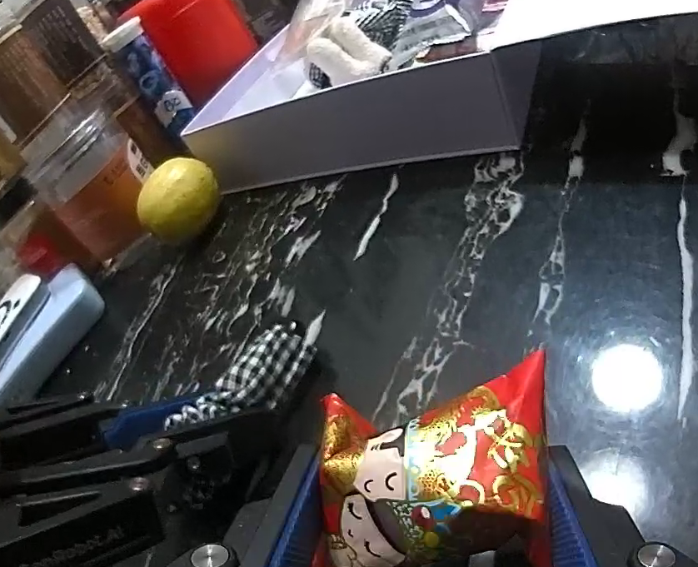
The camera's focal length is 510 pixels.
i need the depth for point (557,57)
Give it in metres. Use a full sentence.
The distance between the lens and point (557,57) is 0.305 metres.
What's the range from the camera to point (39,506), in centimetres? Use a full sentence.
Measured from the camera, point (39,506) is 11.2 centimetres away.
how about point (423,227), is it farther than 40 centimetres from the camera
No
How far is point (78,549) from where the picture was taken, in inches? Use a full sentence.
The depth of point (78,549) is 4.2 inches.
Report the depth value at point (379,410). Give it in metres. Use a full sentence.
The camera is separated from point (379,410) by 0.187 metres.
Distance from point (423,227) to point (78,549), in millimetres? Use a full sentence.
The segment joining point (78,549) and point (423,227) has a length of 198 millimetres.
